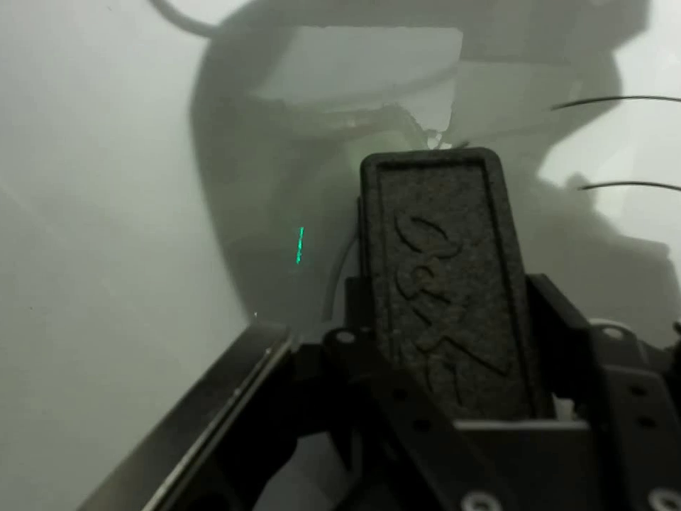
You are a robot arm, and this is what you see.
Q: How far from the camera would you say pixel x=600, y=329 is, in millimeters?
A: 125
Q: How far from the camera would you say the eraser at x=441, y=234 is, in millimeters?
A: 161
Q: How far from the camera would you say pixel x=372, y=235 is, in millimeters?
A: 161
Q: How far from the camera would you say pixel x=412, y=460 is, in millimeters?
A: 75
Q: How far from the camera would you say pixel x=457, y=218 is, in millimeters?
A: 164
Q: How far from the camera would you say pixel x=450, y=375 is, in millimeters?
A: 140
